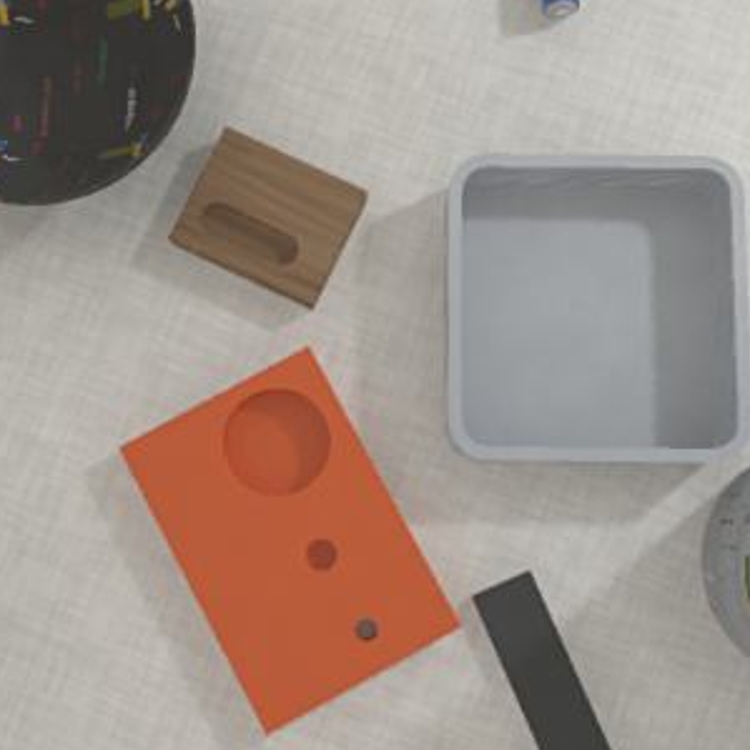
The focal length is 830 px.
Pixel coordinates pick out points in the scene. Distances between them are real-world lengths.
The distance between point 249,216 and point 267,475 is 4.0 inches.
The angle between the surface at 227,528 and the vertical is 90°.
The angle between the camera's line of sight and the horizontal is 81°.
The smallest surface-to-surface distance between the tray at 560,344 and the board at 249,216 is 1.2 inches.
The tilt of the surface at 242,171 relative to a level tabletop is 0°.
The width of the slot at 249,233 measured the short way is 0.5 inches.
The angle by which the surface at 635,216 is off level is 0°.
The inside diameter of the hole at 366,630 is 0.3 inches.
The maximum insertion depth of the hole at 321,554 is 0.2 inches.
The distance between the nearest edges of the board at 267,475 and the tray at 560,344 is 1.2 inches.
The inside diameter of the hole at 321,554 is 0.5 inches.
